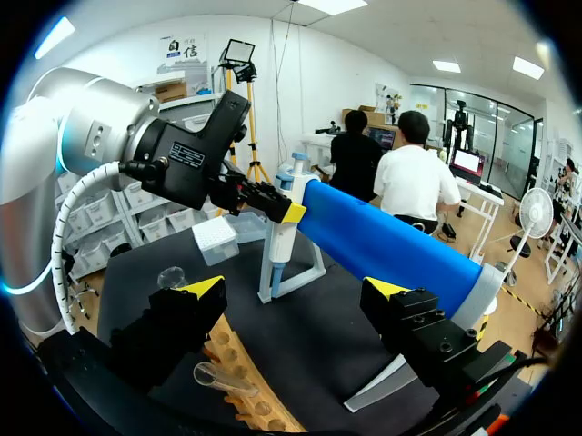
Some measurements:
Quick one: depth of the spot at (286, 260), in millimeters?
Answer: 258mm
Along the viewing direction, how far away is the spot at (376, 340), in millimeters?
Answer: 272mm
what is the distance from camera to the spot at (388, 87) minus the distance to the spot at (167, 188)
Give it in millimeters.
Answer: 3276mm
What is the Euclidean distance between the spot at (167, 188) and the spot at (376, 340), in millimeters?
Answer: 387mm
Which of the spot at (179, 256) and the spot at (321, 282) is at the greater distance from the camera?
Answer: the spot at (179, 256)
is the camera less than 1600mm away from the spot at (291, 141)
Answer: no
